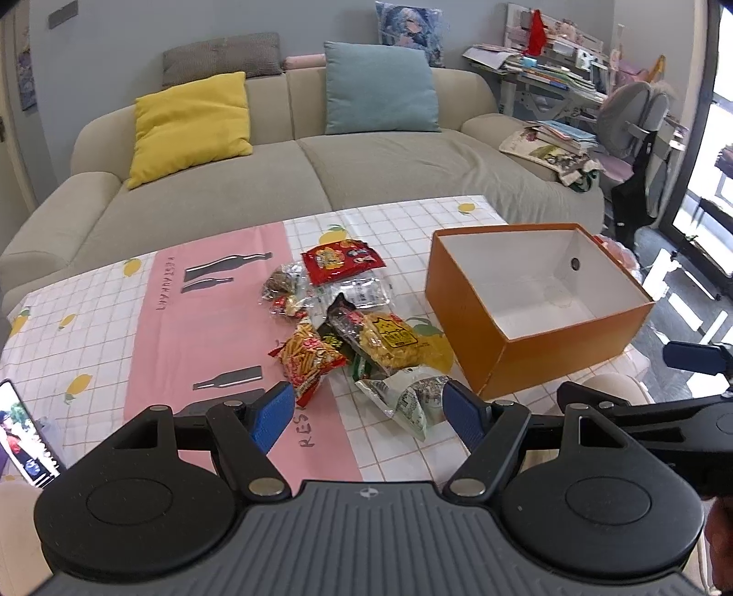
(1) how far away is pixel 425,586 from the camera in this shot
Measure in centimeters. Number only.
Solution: 3.7
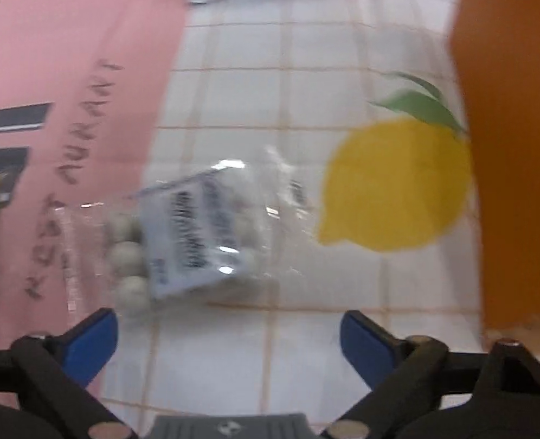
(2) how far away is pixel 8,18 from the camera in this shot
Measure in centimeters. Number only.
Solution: 29.8
